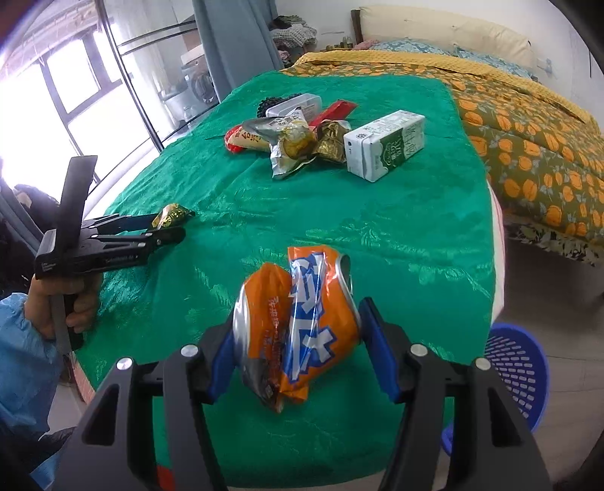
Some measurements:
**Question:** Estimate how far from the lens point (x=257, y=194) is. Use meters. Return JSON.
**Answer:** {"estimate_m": 0.25}

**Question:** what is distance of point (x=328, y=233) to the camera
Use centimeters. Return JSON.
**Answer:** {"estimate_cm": 19}

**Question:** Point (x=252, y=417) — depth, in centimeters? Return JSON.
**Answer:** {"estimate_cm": 11}

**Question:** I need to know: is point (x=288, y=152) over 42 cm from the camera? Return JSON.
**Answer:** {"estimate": false}

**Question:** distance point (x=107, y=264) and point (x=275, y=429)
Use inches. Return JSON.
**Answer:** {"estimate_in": 7}

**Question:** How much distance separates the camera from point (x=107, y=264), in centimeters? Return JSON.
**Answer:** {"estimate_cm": 15}

